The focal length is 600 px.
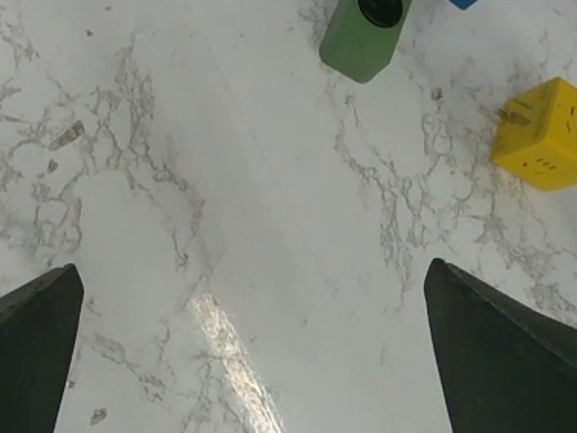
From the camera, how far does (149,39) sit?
0.394 m

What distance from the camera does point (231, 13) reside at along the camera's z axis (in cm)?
42.2

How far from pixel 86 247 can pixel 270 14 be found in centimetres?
21.3

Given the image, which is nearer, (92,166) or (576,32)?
(92,166)

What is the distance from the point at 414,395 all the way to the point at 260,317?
125mm

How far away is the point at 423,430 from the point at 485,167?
0.681 feet

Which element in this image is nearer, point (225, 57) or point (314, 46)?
point (225, 57)

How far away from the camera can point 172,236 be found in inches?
14.84

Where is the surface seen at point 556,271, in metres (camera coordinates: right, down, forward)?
(0.215, 0.044, 0.493)

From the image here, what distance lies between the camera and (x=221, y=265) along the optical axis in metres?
0.386

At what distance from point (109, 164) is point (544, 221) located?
13.63 inches

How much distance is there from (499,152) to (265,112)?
19.3cm

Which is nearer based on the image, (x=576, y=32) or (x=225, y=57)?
(x=225, y=57)

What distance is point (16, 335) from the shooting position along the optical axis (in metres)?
0.107

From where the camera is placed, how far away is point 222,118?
15.93 inches

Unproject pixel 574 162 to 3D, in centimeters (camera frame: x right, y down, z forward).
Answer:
(20.9, -3.9, 44.7)

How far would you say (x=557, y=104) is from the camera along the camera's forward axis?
0.445 metres

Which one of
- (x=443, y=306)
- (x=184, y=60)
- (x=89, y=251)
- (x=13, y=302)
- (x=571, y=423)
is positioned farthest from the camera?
(x=184, y=60)

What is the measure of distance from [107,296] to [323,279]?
14.4 cm

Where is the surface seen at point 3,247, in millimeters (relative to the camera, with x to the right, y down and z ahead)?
(-164, 18, 337)

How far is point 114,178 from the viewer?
36.9 centimetres

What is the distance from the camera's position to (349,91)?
1.469ft

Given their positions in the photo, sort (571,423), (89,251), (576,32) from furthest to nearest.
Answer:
1. (576,32)
2. (89,251)
3. (571,423)
